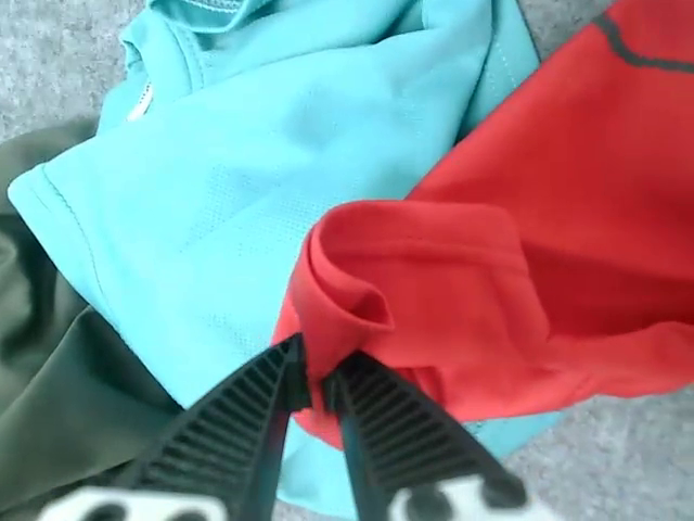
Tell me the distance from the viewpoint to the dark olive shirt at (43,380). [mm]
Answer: about 161 mm
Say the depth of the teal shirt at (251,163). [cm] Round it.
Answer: about 15 cm
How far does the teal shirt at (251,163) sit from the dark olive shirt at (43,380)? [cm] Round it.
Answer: about 10 cm
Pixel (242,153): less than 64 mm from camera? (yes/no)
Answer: no
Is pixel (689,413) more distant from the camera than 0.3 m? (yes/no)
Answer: no
